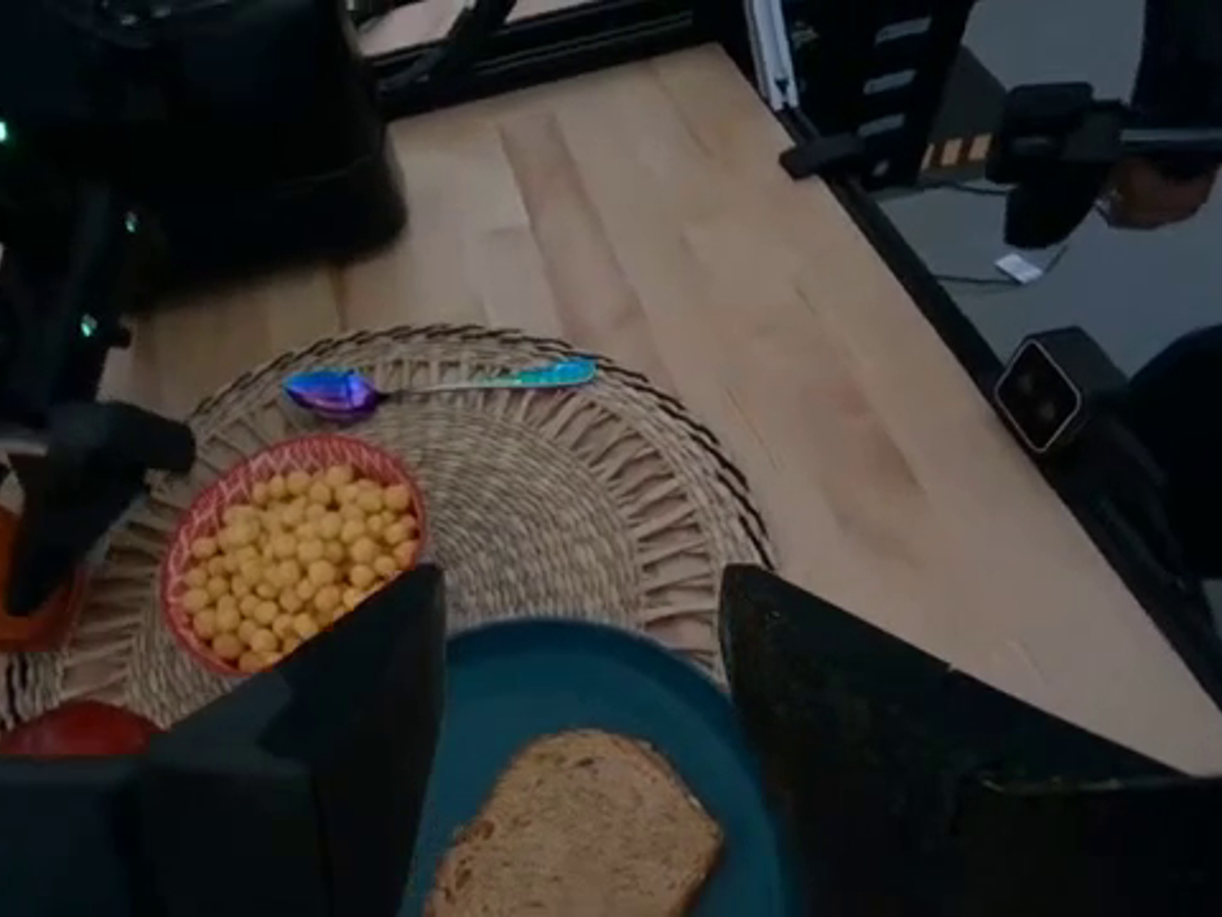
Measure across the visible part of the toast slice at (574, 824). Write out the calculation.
Actual span ≈ 9.4 cm
Opposite edges: (469, 824), (716, 824)
Span in pixels = 716 − 469 = 247 px
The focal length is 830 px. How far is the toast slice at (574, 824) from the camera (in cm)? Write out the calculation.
Distance = focal length × actual span ÷ span in pixels = 830 × 9.4 ÷ 247 = 31.6 cm
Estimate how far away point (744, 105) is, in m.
0.615
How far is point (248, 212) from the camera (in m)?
0.519
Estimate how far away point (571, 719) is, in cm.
34.4
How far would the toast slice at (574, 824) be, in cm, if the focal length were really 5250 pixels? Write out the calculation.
Distance = focal length × actual span ÷ span in pixels = 5250 × 9.4 ÷ 247 = 199.8 cm
